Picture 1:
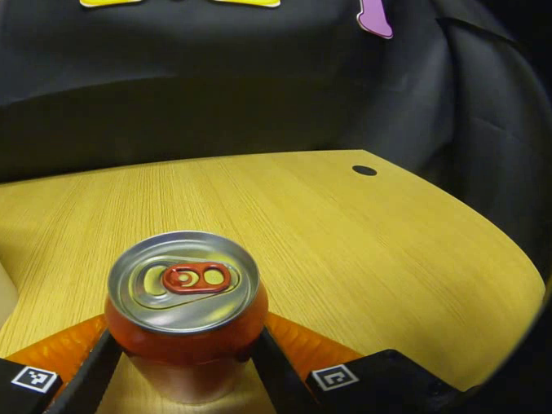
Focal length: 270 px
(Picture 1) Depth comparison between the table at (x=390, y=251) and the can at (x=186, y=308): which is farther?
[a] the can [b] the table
[b]
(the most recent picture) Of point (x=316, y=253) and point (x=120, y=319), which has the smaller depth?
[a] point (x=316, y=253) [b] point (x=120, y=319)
[b]
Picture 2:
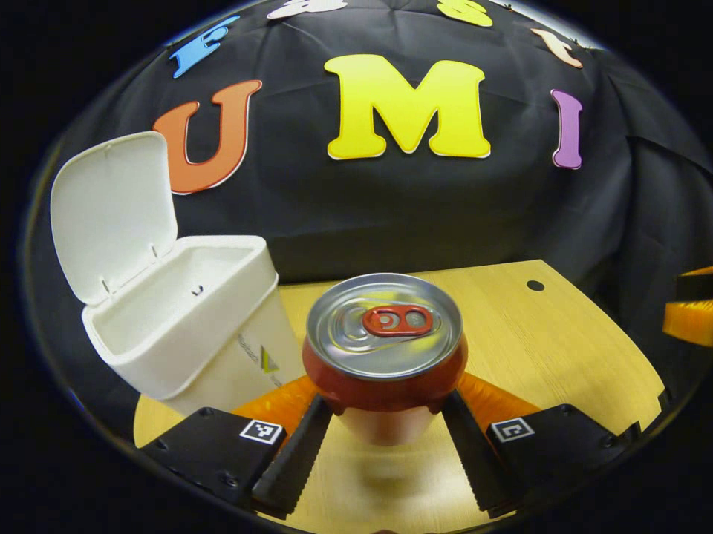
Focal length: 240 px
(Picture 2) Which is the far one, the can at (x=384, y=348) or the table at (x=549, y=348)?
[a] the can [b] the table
[b]
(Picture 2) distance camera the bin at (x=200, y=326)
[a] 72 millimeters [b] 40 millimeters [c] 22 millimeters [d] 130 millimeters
[d]
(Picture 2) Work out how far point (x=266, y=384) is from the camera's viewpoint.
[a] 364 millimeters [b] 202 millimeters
[b]
